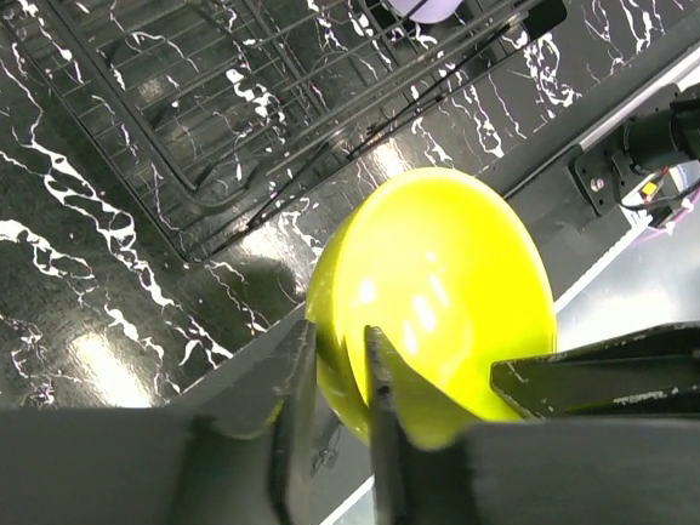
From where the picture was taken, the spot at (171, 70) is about 38.4 centimetres away.
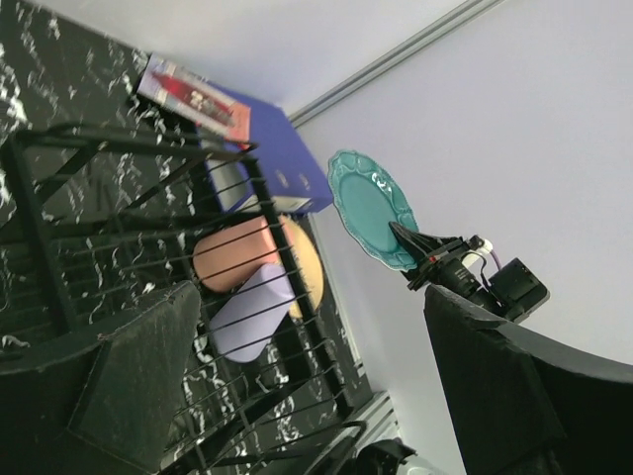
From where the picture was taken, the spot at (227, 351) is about 51.9 centimetres away.
